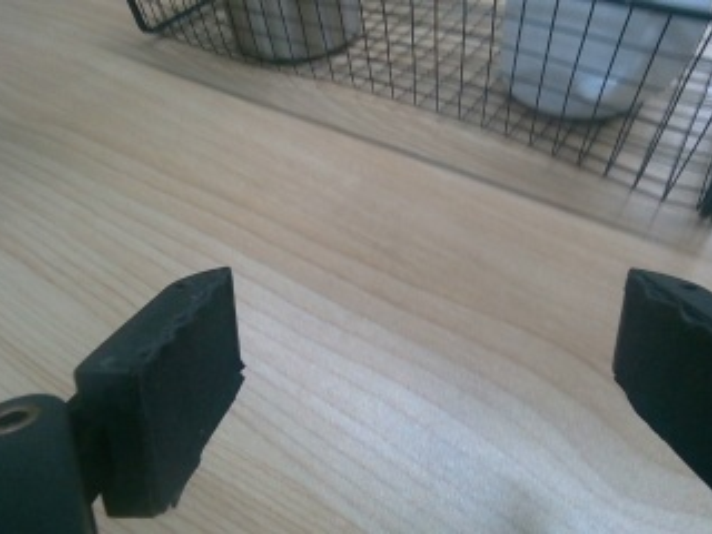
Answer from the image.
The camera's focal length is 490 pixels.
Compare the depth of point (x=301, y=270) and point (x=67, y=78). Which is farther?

Point (x=67, y=78).

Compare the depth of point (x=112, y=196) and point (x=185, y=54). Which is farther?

Point (x=185, y=54).

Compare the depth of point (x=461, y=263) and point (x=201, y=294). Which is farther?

Point (x=461, y=263).

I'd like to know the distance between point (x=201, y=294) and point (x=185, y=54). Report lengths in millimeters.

About 304 mm.

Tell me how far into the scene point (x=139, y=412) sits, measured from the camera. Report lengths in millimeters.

About 64 mm.

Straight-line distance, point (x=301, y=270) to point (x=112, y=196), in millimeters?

About 113 mm.

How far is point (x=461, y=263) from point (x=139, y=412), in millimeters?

About 151 mm.

